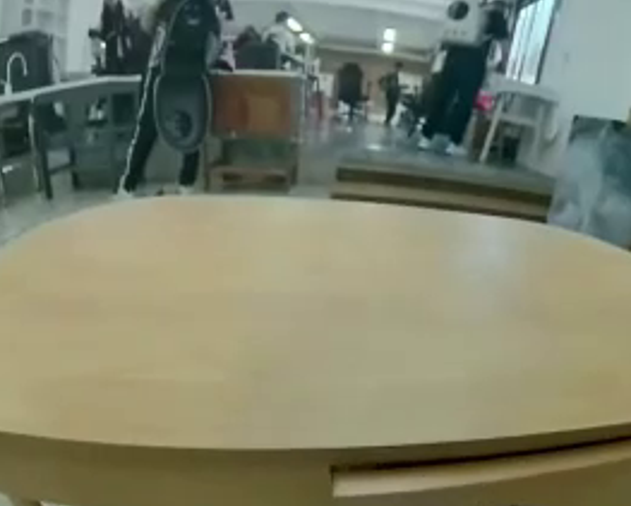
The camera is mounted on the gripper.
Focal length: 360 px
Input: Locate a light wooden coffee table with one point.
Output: x=317, y=332
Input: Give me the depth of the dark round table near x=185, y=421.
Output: I don't see the dark round table anywhere in the frame.
